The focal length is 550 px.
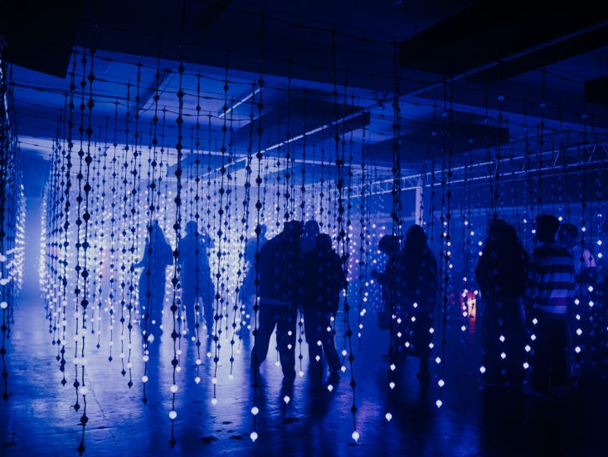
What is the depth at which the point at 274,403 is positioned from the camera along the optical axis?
16.3ft

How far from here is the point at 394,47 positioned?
224 inches

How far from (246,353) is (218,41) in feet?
13.0

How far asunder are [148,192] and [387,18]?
1212 centimetres

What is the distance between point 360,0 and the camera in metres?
4.70

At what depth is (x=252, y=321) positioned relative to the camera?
928cm

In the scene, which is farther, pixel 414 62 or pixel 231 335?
pixel 231 335

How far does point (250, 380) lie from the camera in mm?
5817

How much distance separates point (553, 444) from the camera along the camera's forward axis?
4016 millimetres

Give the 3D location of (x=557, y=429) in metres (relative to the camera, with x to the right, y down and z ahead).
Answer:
(2.05, 1.62, 4.38)

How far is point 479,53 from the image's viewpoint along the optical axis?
470cm

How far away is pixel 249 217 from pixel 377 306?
5594mm

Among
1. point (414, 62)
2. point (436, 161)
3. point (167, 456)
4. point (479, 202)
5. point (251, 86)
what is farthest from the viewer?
point (479, 202)

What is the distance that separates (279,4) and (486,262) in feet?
10.3

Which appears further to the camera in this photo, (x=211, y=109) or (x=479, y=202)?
(x=479, y=202)

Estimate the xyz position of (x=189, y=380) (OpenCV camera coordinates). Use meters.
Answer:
(-1.19, 1.58, 5.74)

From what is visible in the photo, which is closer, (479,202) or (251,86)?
(251,86)

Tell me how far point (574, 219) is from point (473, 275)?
2536 millimetres

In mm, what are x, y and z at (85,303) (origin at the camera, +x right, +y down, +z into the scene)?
(-1668, 573, 4236)

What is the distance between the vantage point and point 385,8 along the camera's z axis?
4.86 metres

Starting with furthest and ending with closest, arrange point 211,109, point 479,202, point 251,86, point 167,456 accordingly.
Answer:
point 479,202 > point 211,109 > point 251,86 > point 167,456

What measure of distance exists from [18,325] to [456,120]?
7910 mm

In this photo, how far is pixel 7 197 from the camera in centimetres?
924
